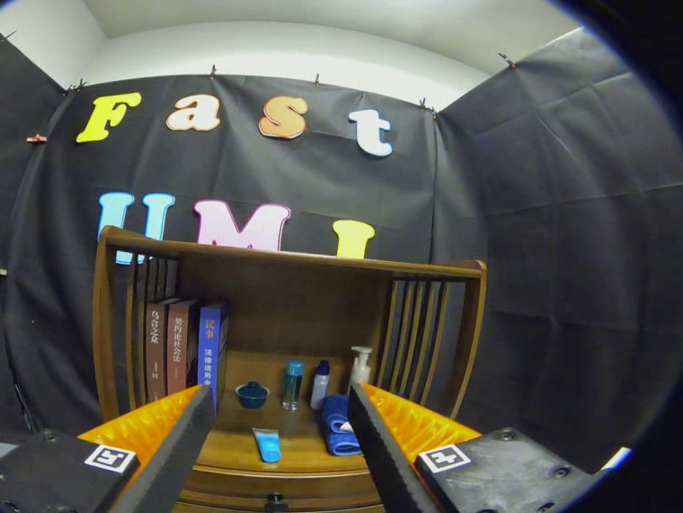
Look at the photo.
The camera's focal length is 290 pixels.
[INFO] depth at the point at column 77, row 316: 75.1 centimetres
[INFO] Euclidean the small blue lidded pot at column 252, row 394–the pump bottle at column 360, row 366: 24.7 centimetres
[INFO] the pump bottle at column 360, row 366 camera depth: 61.2 centimetres
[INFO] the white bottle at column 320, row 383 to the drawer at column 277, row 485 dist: 29.8 centimetres
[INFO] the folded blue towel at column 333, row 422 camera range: 42.3 centimetres
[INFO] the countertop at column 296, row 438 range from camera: 44.3 centimetres
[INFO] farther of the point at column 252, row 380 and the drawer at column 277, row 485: The point at column 252, row 380
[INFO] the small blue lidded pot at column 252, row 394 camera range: 53.0 centimetres
